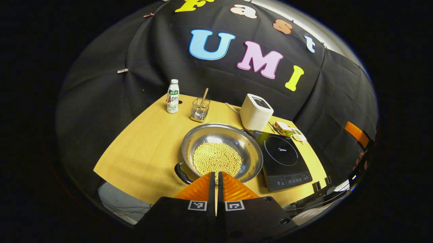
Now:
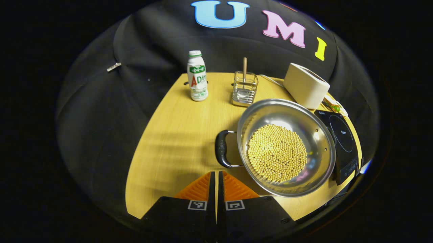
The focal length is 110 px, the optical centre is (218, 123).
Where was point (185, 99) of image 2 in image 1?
[162, 110]
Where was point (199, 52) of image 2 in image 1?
[177, 81]
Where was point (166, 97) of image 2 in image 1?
[150, 106]
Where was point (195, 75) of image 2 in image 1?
[171, 95]
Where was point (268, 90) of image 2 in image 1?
[224, 114]
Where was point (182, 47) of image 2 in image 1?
[173, 70]
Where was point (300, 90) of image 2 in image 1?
[246, 116]
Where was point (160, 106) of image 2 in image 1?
[146, 110]
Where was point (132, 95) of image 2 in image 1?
[128, 97]
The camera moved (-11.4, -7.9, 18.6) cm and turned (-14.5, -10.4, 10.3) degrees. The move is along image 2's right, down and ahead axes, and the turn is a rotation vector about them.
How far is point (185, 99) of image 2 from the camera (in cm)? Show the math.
Match in image 1: (162, 110)
Lens distortion: too large to triangulate
Depth by eye ≈ 38.6 cm
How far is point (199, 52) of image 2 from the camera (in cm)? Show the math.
Match in image 1: (177, 81)
Lens distortion: too large to triangulate
Depth by eye ≈ 25.1 cm
